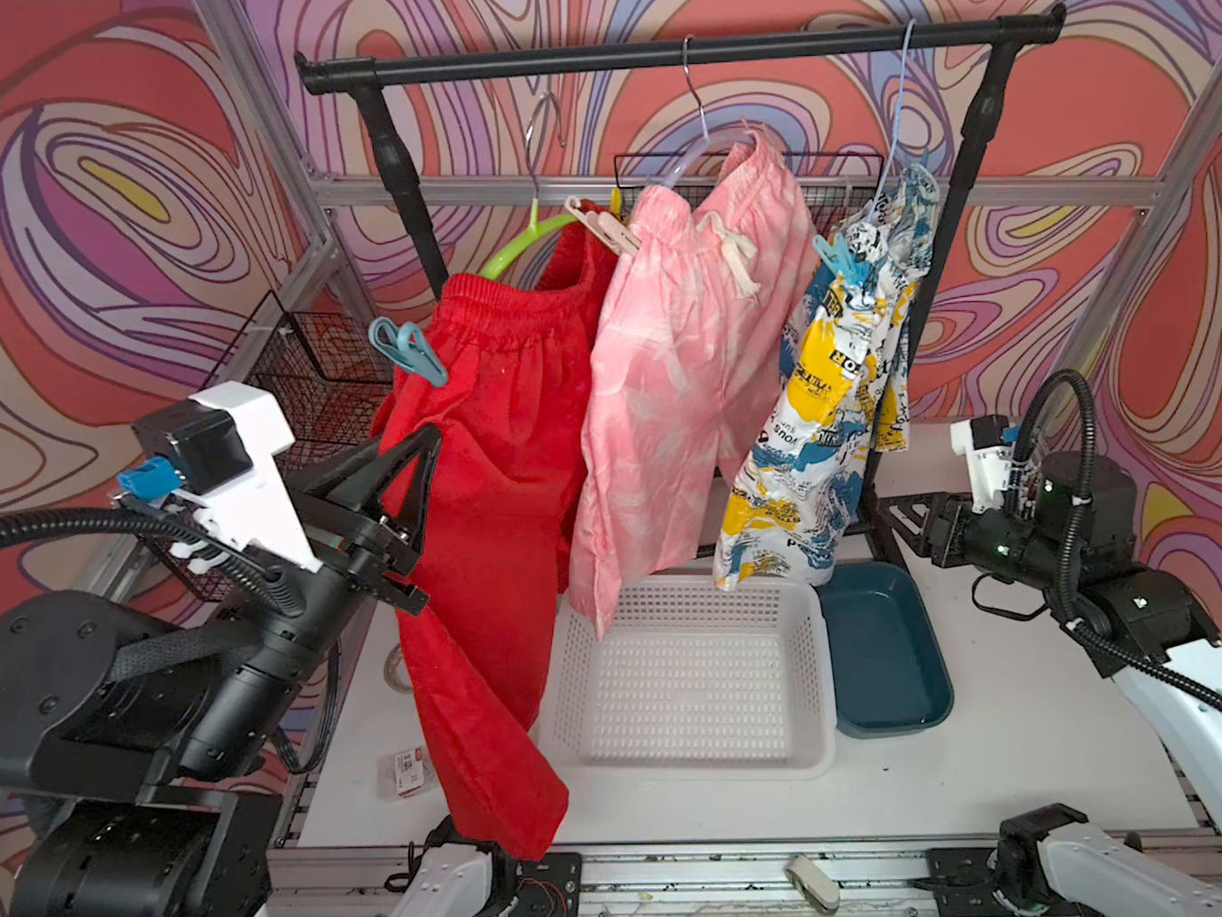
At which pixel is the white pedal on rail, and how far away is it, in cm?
(802, 874), 74.0 cm
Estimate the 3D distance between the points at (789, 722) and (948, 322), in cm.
71.6
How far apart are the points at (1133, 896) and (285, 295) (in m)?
1.128
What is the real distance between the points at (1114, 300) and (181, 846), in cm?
124.4
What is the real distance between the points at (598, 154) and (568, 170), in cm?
5.0
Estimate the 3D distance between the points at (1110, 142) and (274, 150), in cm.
111.7
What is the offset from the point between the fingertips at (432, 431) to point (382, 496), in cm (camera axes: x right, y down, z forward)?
-0.8, 4.0, -4.6
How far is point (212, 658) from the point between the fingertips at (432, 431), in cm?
16.4
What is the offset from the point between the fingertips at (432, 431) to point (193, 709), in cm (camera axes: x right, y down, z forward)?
-5.4, 13.0, -12.0
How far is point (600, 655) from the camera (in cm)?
92.1
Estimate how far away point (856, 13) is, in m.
0.775
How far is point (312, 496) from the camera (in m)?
0.347
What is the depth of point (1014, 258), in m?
1.020
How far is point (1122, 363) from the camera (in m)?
1.041
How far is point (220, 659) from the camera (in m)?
0.310
